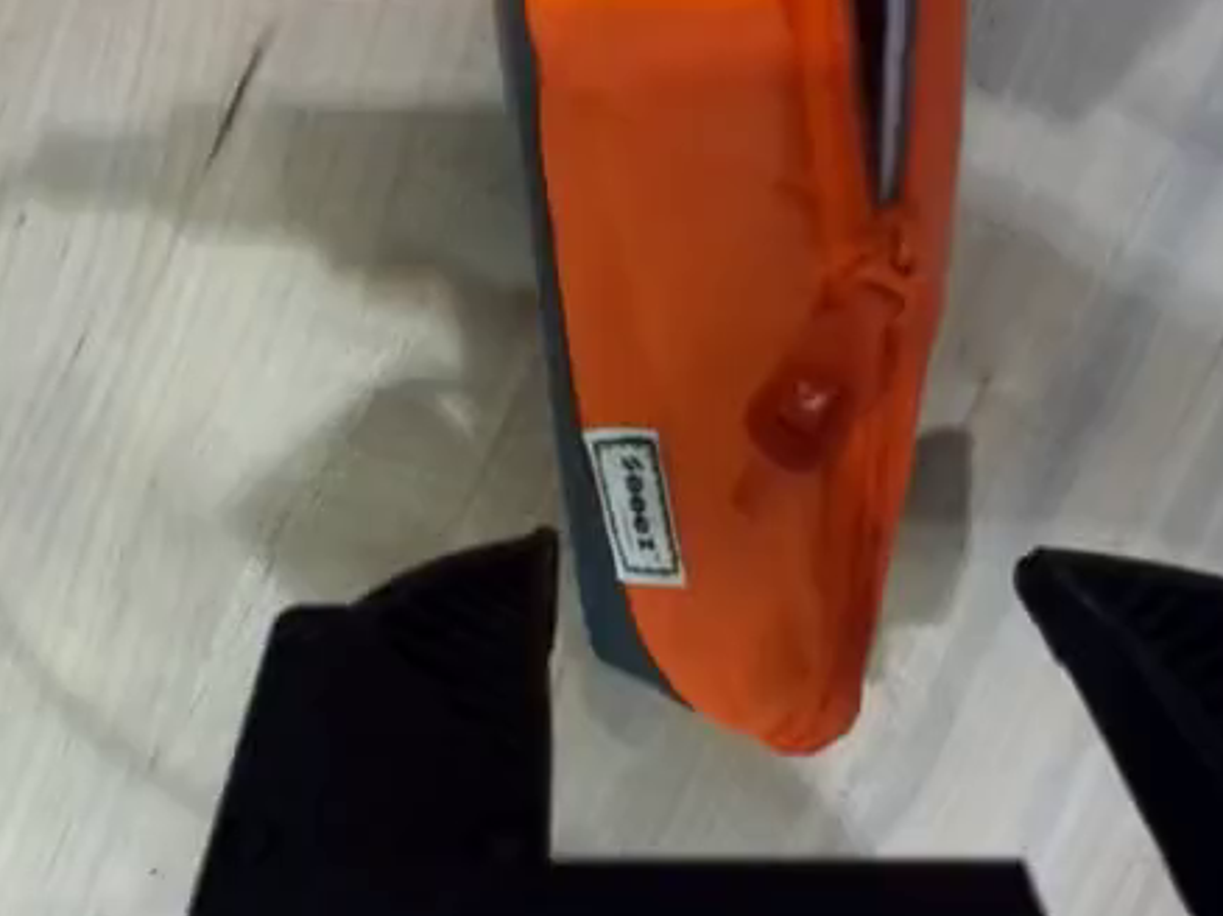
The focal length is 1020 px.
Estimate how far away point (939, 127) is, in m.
0.211
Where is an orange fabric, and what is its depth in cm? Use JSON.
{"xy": [752, 289], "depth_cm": 19.5}
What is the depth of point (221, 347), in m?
0.259
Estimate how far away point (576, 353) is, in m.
0.233
